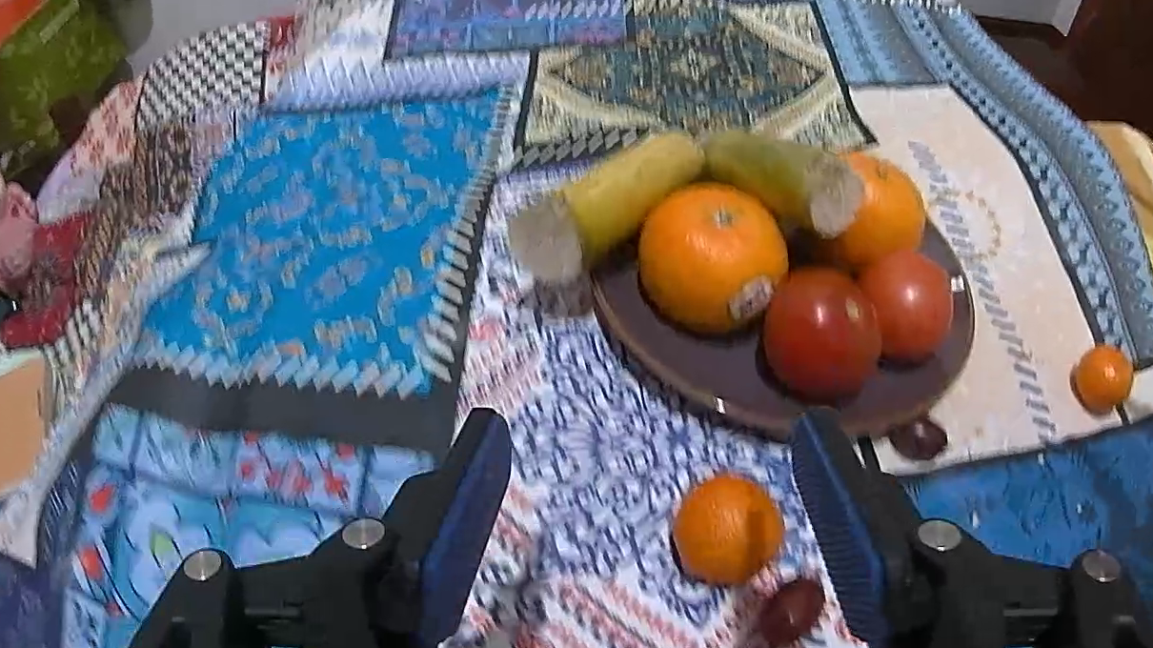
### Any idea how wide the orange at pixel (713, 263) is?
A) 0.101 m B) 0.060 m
B

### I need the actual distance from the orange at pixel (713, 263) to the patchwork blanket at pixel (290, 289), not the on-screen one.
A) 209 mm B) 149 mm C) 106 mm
A

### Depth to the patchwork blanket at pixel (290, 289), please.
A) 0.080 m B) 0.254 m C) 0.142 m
B

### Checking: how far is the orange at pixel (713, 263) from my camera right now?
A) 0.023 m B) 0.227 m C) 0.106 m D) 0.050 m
B

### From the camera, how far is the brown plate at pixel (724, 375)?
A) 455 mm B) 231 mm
B

